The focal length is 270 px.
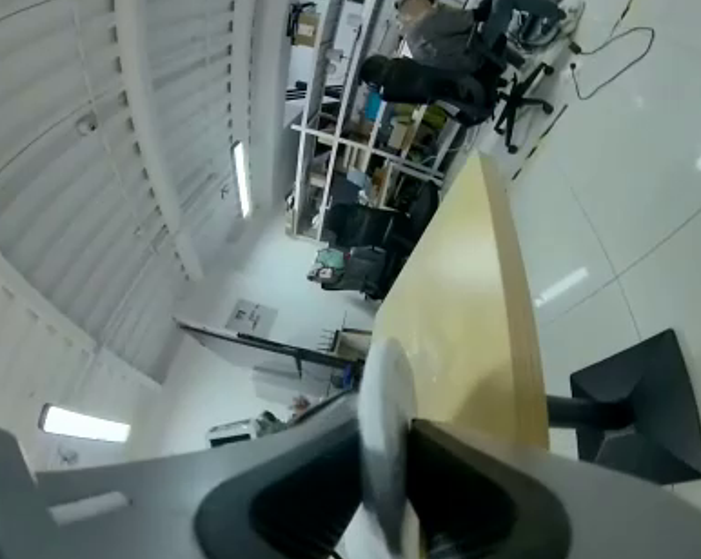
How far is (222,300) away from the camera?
3668mm

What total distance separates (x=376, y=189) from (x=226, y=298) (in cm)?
247.9

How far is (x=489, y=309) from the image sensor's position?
226 mm

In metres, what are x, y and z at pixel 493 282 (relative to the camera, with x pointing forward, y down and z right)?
(0.231, 0.002, 0.131)

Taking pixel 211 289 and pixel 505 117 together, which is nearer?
pixel 505 117

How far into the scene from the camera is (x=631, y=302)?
0.583 metres

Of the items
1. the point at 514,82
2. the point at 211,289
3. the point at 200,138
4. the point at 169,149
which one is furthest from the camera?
the point at 211,289

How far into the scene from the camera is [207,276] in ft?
12.640

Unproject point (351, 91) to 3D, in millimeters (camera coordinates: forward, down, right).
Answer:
(2711, -2075, -44)

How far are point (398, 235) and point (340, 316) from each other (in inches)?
83.87

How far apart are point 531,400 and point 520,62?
2.409 meters

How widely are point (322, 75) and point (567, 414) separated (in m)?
3.683

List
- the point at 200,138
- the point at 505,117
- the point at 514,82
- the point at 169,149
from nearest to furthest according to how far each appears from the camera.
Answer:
1. the point at 514,82
2. the point at 505,117
3. the point at 169,149
4. the point at 200,138

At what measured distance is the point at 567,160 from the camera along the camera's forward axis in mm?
1022

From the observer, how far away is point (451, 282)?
13.03 inches

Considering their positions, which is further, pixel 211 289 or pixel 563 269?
pixel 211 289

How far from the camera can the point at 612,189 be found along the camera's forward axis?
728mm

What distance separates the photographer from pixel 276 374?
259.9cm

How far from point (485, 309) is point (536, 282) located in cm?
113.2

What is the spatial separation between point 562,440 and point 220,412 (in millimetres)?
3398

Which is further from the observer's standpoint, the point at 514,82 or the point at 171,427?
the point at 171,427

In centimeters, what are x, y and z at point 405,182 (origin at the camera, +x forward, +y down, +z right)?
(332.4, -124.4, 68.2)

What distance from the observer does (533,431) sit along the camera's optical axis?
14.9 centimetres
